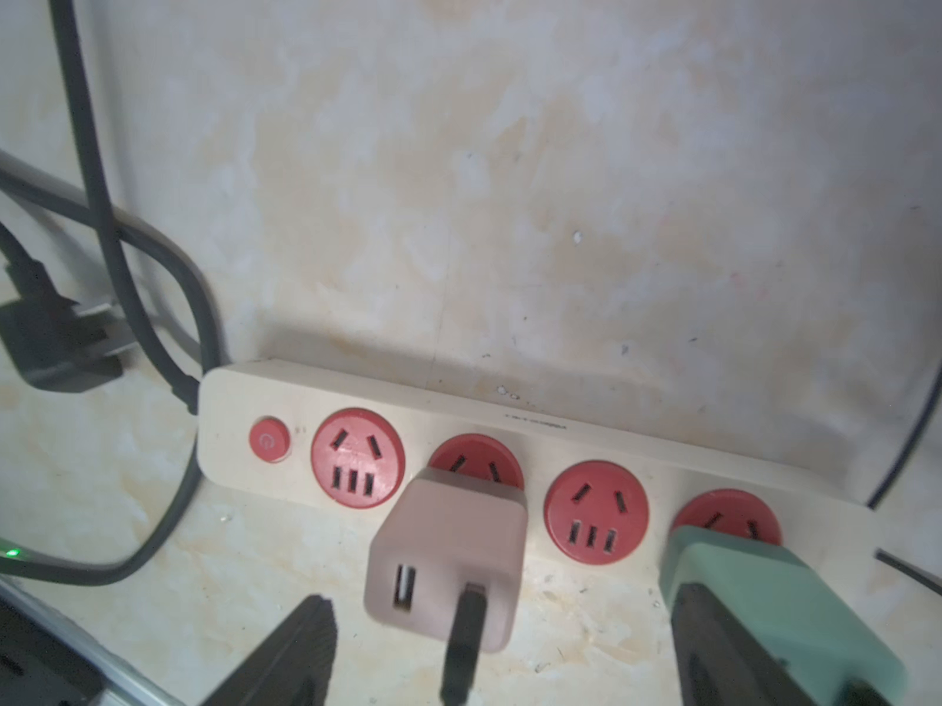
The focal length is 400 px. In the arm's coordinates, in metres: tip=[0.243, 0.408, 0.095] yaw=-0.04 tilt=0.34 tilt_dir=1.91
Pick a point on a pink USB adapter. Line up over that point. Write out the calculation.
Pink USB adapter: at (447, 550)
Where the gripper would land: (490, 583)
Error right in the image ≈ -0.012 m
Error up in the image ≈ 0.006 m
Image right, in the arm's axes = (cos(yaw), sin(yaw)) = (cos(-0.04), sin(-0.04)) = (0.999, -0.040)
Image up, in the arm's axes = (-sin(yaw), cos(yaw)) = (0.040, 0.999)
Move = error right · image right + error up · image up = -0.012 · (0.999, -0.040) + 0.006 · (0.040, 0.999) = (-0.012, 0.006) m
Goal = tip + move = (0.243, 0.408) + (-0.012, 0.006) = (0.231, 0.414) m
Distance to move = √((-0.012)² + 0.006²) = 0.013 m
Already lined up (within 0.02 m)? 0.013 < 0.02, so yes
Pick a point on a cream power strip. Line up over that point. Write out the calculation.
Cream power strip: at (536, 421)
Where the gripper would land: (490, 583)
Error right in the image ≈ 0.011 m
Error up in the image ≈ 0.024 m
Image right, in the arm's axes = (cos(yaw), sin(yaw)) = (cos(-0.04), sin(-0.04)) = (0.999, -0.040)
Image up, in the arm's axes = (-sin(yaw), cos(yaw)) = (0.040, 0.999)
Move = error right · image right + error up · image up = 0.011 · (0.999, -0.040) + 0.024 · (0.040, 0.999) = (0.012, 0.024) m
Goal = tip + move = (0.243, 0.408) + (0.012, 0.024) = (0.255, 0.432) m
Distance to move = √(0.012² + 0.024²) = 0.027 m
Already lined up (within 0.02 m)? 0.027 ≥ 0.02, so no
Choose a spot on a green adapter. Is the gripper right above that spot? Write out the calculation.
Green adapter: at (775, 587)
Where the gripper would land: (490, 583)
Error right in the image ≈ 0.078 m
Error up in the image ≈ -0.008 m
Image right, in the arm's axes = (cos(yaw), sin(yaw)) = (cos(-0.04), sin(-0.04)) = (0.999, -0.040)
Image up, in the arm's axes = (-sin(yaw), cos(yaw)) = (0.040, 0.999)
Move = error right · image right + error up · image up = 0.078 · (0.999, -0.040) + (-0.008) · (0.040, 0.999) = (0.078, -0.011) m
Goal = tip + move = (0.243, 0.408) + (0.078, -0.011) = (0.321, 0.397) m
Distance to move = √(0.078² + (-0.011)²) = 0.079 m
Lined up (within 0.02 m)? 0.079 ≥ 0.02, so no
